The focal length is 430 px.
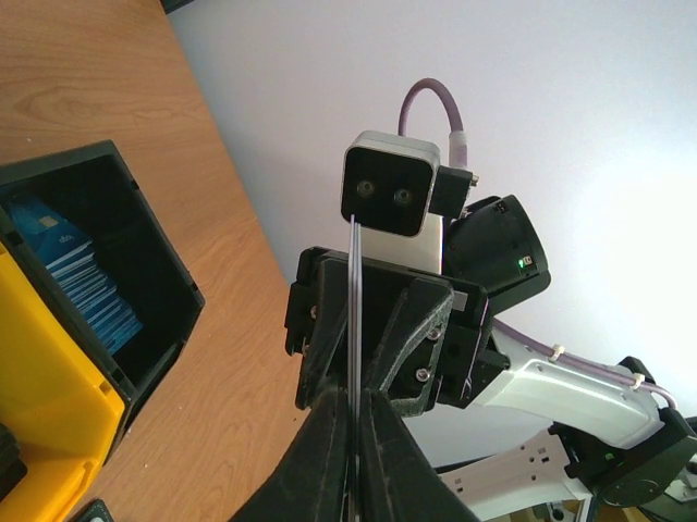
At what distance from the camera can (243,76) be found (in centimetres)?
68.7

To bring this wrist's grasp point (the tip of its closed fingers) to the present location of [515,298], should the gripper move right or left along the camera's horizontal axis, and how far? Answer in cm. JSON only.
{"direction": "right", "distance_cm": 11.6}

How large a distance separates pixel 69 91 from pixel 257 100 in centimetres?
34.8

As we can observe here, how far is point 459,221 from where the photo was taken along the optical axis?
29.2 centimetres

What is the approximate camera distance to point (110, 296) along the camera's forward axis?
0.321 meters

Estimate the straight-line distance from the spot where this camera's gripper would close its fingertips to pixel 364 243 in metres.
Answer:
0.137

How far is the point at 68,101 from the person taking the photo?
0.380m

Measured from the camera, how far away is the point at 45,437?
23.6cm

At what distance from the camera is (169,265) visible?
0.327 m

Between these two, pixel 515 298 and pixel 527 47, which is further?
pixel 527 47

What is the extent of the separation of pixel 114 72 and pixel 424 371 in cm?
46.4

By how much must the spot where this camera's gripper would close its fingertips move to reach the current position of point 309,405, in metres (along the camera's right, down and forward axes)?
(-0.013, 0.014, 0.051)

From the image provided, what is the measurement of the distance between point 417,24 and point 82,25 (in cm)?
44.4

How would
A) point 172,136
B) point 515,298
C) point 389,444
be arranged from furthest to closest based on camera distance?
point 172,136
point 515,298
point 389,444

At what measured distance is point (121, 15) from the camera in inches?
19.89

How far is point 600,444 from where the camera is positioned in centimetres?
40.4

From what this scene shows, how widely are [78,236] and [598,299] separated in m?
0.769

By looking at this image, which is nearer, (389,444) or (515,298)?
(389,444)

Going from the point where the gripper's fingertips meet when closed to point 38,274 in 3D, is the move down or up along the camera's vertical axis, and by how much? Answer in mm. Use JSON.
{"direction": "up", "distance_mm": 29}

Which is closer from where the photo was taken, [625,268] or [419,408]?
[419,408]

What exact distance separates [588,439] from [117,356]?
43.7 cm

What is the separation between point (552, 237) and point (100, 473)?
687 mm

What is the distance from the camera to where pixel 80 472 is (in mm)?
236

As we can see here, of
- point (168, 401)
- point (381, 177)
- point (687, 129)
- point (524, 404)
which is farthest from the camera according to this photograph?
point (687, 129)

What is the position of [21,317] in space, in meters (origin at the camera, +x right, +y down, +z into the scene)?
(-0.158, 0.027, 0.206)

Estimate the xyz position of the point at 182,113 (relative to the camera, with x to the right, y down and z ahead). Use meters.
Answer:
(-0.221, -0.202, 0.575)

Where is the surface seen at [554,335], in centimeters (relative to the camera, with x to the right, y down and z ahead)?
(38.2, 13.3, 77.0)
